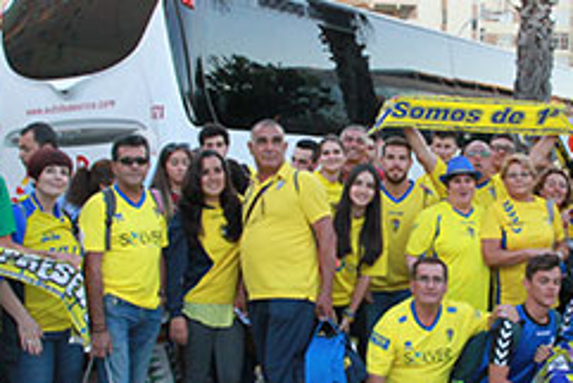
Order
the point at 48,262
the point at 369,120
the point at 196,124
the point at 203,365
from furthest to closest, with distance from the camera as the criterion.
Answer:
1. the point at 369,120
2. the point at 196,124
3. the point at 203,365
4. the point at 48,262

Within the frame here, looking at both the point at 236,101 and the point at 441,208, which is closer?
the point at 441,208

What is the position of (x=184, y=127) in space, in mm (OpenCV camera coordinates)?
(-959, -615, 9398)

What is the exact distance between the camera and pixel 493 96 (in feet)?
48.7

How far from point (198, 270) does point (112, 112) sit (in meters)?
4.03

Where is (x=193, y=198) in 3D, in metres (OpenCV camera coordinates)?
(-0.55, 0.04, 5.97)

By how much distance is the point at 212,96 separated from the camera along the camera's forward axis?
9751mm

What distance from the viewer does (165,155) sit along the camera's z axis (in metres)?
6.41

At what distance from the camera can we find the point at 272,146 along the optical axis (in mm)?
5539

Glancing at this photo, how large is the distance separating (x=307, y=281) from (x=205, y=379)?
39.9 inches

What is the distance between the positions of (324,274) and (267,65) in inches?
212

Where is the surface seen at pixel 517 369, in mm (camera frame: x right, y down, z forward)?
(1385, 1074, 5637)

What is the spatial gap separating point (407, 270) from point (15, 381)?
102 inches

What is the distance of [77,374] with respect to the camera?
5.25 metres

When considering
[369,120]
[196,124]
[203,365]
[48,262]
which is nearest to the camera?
[48,262]

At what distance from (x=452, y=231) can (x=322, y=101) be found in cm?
565

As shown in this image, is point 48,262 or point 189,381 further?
point 189,381

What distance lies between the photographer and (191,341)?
19.4ft

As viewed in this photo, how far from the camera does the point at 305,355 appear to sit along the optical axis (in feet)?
18.1

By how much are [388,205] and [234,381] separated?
1.57 m

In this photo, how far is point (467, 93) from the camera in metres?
14.3

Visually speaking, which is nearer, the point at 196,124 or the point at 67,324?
the point at 67,324

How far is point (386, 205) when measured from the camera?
6.48 m
